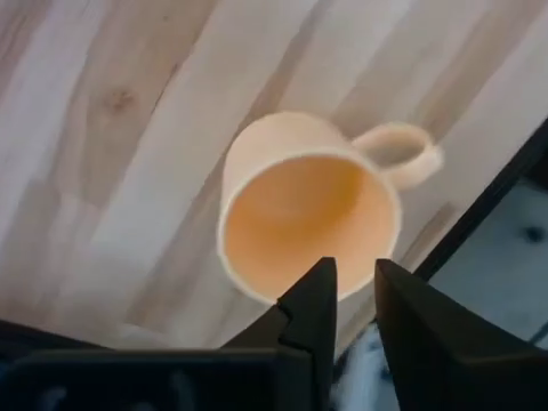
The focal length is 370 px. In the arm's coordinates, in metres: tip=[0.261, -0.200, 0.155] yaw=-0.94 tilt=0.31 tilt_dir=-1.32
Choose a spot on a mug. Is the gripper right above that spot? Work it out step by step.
Mug: at (311, 219)
Spot straight below the gripper: (272, 140)
Gap right in the picture: about 0.021 m
Gap up in the picture: about -0.054 m
Picture right, in the arm's axes = (cos(yaw), sin(yaw)) = (cos(-0.94), sin(-0.94)) = (0.590, -0.808)
Picture up, in the arm's axes = (-sin(yaw), cos(yaw)) = (0.808, 0.590)
Move = gap right * picture right + gap up * picture up = 0.021 * (0.590, -0.808) + (-0.054) * (0.808, 0.590) = (-0.031, -0.049) m
Goal = tip + move = (0.261, -0.200) + (-0.031, -0.049) = (0.230, -0.249) m
Length of the move = sqrt((-0.031)^2 + (-0.049)^2) = 0.058 m
Lined up (within 0.02 m)? 0.058 >= 0.02, so no
